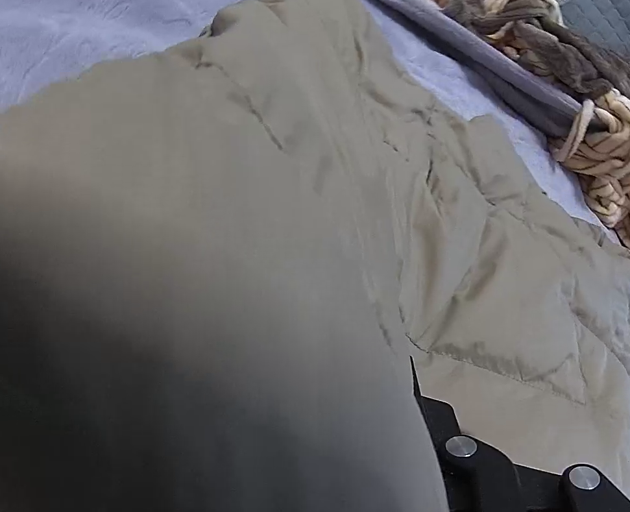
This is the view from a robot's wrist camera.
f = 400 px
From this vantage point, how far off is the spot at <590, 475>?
Somewhere near 0.056 m.
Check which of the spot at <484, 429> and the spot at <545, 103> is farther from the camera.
My answer is the spot at <545, 103>.
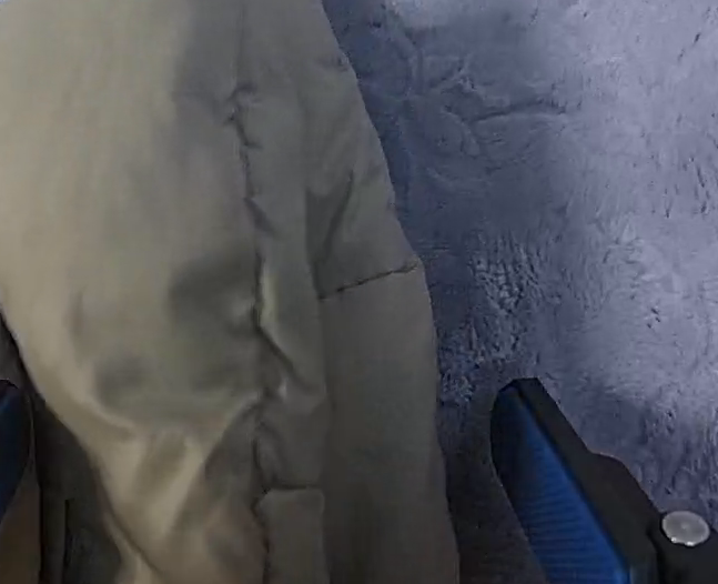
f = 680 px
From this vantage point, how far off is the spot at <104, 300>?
Somewhere near 0.087 m.
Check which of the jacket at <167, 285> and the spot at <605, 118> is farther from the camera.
My answer is the spot at <605, 118>.
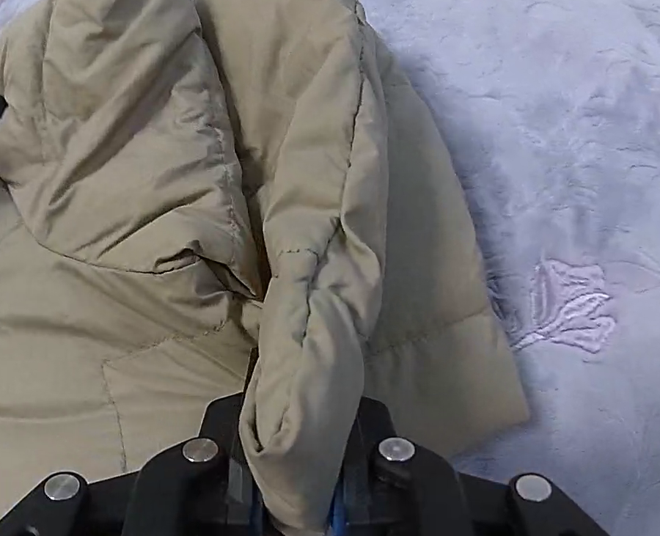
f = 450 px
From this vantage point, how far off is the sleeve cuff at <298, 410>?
Somewhere near 0.082 m.
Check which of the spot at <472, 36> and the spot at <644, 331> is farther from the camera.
My answer is the spot at <472, 36>.
